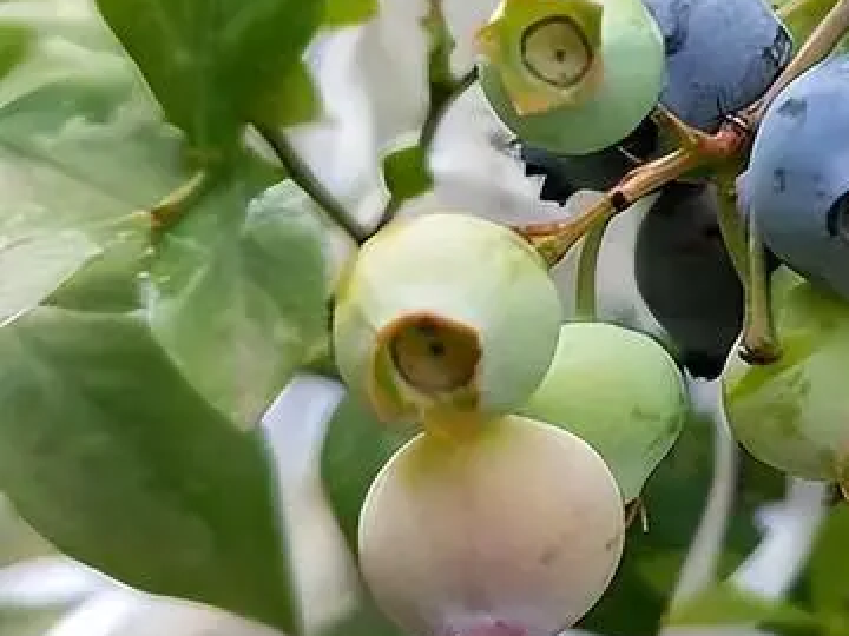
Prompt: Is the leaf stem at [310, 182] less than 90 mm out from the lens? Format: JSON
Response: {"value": false}

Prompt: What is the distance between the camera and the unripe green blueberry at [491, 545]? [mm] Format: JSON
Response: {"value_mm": 158}

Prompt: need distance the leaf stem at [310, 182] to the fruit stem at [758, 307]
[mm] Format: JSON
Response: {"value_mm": 52}

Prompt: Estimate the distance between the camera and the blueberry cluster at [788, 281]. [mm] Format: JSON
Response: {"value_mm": 171}

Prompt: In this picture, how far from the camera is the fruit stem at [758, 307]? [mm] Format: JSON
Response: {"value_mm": 164}

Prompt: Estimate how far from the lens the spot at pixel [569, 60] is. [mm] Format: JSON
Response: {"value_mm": 164}

